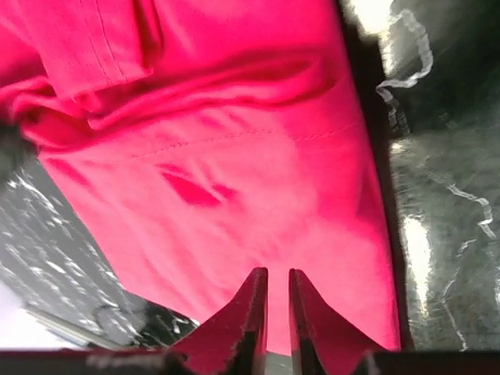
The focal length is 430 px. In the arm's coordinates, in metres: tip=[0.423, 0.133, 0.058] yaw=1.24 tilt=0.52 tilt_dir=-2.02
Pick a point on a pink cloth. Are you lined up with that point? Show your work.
Pink cloth: pixel (180, 88)
Where the gripper would land: (318, 215)
Offset right in the picture ≈ -0.055 m
Offset up in the picture ≈ 0.043 m
Picture right, in the arm's axes = (cos(yaw), sin(yaw)) = (cos(1.24), sin(1.24)) = (0.325, 0.946)
Picture up, in the arm's axes = (-sin(yaw), cos(yaw)) = (-0.946, 0.325)
Move = offset right · picture right + offset up · picture up = -0.055 · (0.325, 0.946) + 0.043 · (-0.946, 0.325) = (-0.059, -0.038) m
Target = tip + move = (0.423, 0.133) + (-0.059, -0.038) = (0.364, 0.095) m
Length of the move = √((-0.059)² + (-0.038)²) = 0.070 m
Lined up (within 0.02 m)? 0.070 ≥ 0.02, so no
